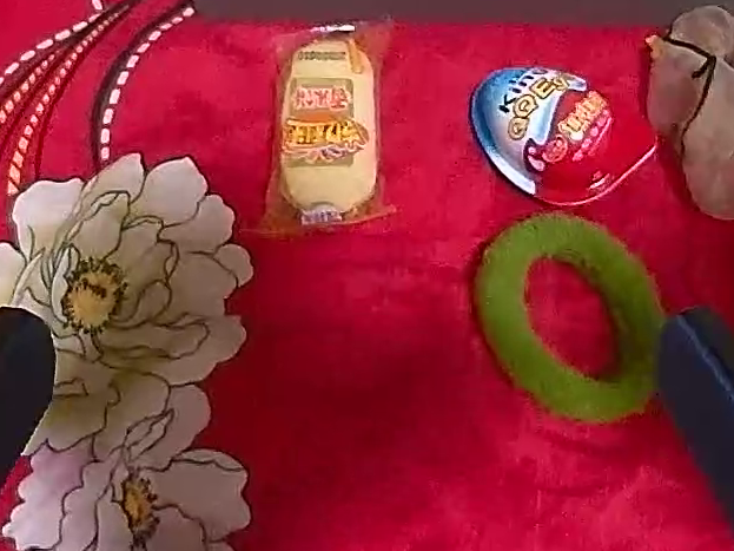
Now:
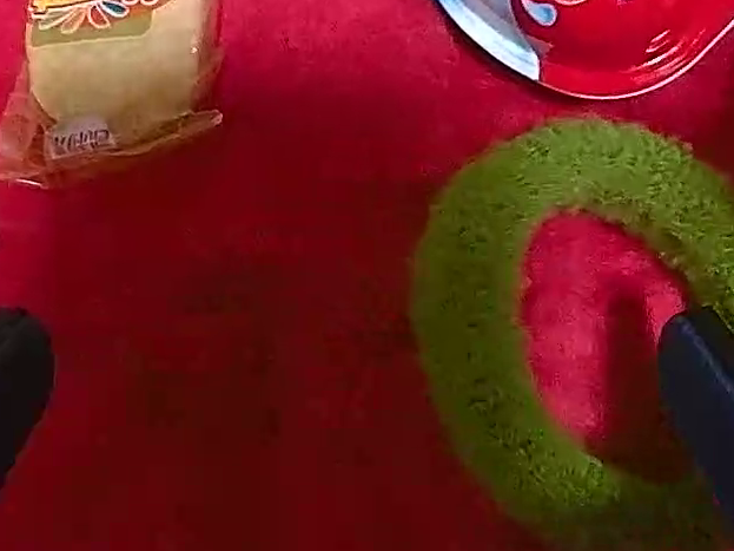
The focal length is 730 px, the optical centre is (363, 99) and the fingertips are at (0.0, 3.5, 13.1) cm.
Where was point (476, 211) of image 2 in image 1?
[505, 255]
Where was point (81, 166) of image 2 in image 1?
[315, 228]
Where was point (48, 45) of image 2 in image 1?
[298, 168]
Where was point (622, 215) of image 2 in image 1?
[572, 260]
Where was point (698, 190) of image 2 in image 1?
[609, 250]
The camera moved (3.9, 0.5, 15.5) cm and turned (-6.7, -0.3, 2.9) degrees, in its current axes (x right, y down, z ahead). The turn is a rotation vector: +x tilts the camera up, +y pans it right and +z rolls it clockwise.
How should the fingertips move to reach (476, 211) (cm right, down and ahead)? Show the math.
Same point in image 1: (505, 255)
Lens distortion: too large to triangulate
Depth by eye ≈ 12.4 cm
Right of the camera = (x - centre x) · depth / focal length = (476 - 363) · 12.4 / 730 = 1.9 cm
Down from the camera = (y - centre y) · depth / focal length = (211 - 99) · 12.4 / 730 = 1.9 cm
From the fingertips = (right, down, depth) - fingertips = (1.9, 1.9, 12.4) - (0.0, 3.5, 13.1) = (1.9, -1.6, -0.7) cm
Would closing now pinch that exact spot? maybe
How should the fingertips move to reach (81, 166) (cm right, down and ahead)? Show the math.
Same point in image 1: (315, 228)
Lens distortion: large, but it has little effect on this depth
With the camera's turn undone = (315, 228) rotated by (6.7, 0.3, -2.9) degrees = (324, 143)
Parallax in x = 324 - 81 = 243 px
Pixels from centre = 324 - 363 = -39 px
Depth = (focal length · move right - pixels from centre · move ahead) / parallax = (730 · 3.9 - (-39) · 15.5) / 243 = (2847 - (-604.5)) / 243 = 3451.5 / 243 = 14.2 cm
Right of the camera ≈ -5.8 cm
Down from the camera ≈ 1.4 cm
From the fingertips = (right, down, depth) - fingertips = (-5.8, 1.4, 14.2) - (0.0, 3.5, 13.1) = (-5.8, -2.1, 1.1) cm
Would closing now pinch that exact spot? no
